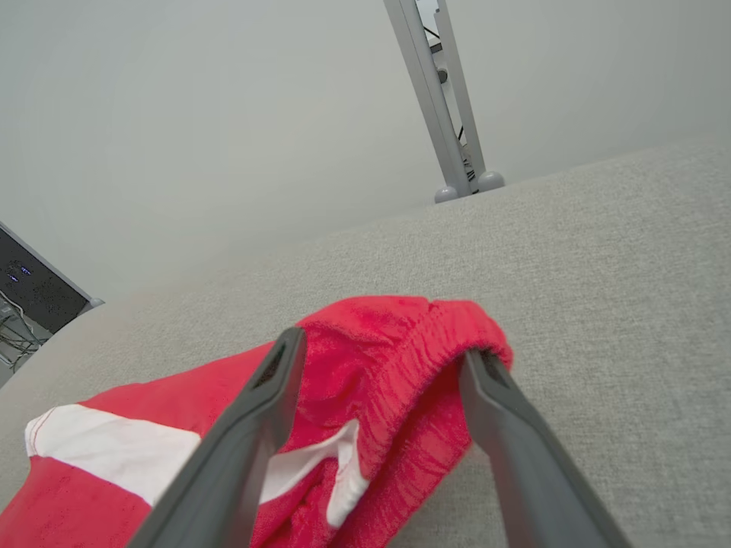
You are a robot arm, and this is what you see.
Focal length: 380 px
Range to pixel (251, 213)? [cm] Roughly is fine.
69
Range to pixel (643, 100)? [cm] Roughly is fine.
45
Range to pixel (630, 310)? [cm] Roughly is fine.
18
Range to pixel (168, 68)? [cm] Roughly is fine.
53
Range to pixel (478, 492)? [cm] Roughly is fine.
15
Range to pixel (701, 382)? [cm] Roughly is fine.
14
